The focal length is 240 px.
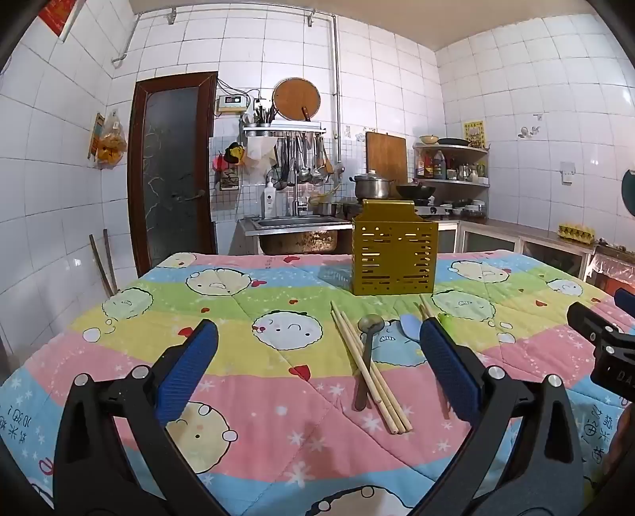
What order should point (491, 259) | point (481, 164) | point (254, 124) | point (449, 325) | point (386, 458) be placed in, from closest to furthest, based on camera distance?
point (386, 458), point (449, 325), point (491, 259), point (254, 124), point (481, 164)

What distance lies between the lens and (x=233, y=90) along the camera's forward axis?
4.607 ft

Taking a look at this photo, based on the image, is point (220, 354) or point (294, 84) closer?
point (220, 354)

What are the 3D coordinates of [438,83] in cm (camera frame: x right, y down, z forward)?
(136.1, -189.4, 202.0)

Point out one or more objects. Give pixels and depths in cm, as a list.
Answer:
- gold slotted utensil holder (394, 254): 40.6 cm
- door (170, 174): 142.1 cm
- light blue spoon (411, 326): 29.6 cm
- sink (293, 228): 119.1 cm
- metal spoon (367, 349): 26.2 cm

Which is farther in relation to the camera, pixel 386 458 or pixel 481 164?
pixel 481 164

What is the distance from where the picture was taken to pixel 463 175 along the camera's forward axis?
5.957ft

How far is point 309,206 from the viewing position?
175.5 centimetres

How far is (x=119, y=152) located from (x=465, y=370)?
1.958 meters

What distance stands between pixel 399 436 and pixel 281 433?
0.310 feet

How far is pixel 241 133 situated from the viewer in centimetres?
148.9

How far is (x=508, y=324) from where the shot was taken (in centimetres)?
27.3

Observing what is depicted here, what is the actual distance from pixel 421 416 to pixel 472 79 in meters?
2.811

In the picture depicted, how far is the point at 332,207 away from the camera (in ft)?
5.702

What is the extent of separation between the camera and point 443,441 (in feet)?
0.432

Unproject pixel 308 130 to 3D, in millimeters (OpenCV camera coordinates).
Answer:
(-62, -884, 1627)

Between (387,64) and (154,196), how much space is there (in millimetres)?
2320

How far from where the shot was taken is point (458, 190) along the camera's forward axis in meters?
2.100
